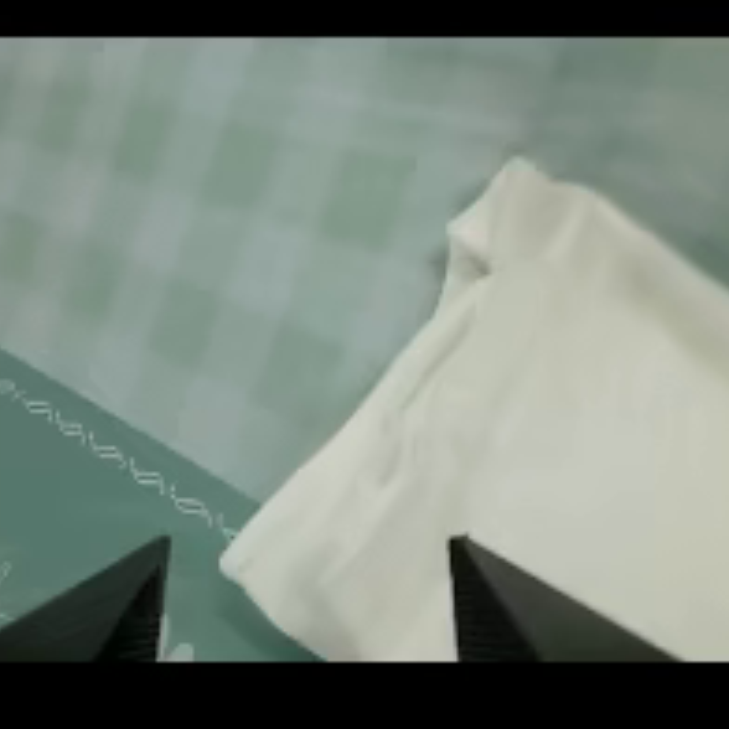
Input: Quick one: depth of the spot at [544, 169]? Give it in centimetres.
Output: 33.8
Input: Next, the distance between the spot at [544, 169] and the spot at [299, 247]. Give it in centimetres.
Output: 11.5
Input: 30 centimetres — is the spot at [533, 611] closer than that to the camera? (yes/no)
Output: Yes
